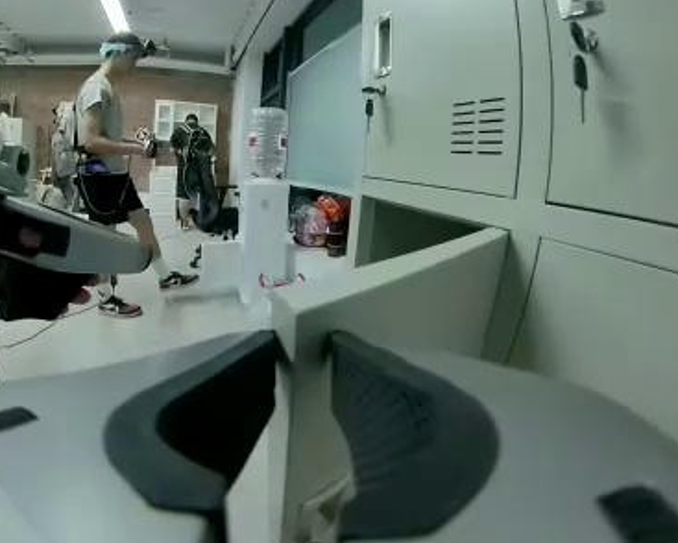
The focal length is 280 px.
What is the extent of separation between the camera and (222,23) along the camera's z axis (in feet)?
8.125

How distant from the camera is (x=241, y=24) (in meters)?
2.558

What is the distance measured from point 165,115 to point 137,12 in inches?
63.66

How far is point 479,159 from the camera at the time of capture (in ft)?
0.877

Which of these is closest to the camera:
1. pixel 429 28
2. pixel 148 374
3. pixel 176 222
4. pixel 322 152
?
pixel 148 374

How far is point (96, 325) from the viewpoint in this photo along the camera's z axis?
1415 mm

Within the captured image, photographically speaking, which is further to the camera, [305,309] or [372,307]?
[372,307]

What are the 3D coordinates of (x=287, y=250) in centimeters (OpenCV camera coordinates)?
(-35.9, -14.1, 192.7)

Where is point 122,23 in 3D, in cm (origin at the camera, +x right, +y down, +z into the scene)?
(-269.8, -295.2, 191.0)

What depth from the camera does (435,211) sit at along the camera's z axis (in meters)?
0.334

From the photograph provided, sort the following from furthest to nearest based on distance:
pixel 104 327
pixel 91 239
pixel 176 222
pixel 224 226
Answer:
pixel 176 222
pixel 224 226
pixel 104 327
pixel 91 239

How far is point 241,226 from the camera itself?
1.736 metres

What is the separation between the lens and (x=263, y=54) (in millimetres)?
3027

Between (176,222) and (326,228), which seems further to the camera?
(176,222)

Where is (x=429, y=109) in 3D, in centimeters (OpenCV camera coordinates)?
(12.1, -19.7, 30.7)

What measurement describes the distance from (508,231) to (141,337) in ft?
5.931

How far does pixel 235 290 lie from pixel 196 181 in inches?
41.01

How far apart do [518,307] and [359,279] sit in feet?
0.699

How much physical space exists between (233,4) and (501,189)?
3.713m

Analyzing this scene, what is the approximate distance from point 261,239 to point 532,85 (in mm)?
1617

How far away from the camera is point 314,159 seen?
2.241 metres

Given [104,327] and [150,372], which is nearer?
[150,372]

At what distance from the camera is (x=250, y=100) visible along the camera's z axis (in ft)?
10.645
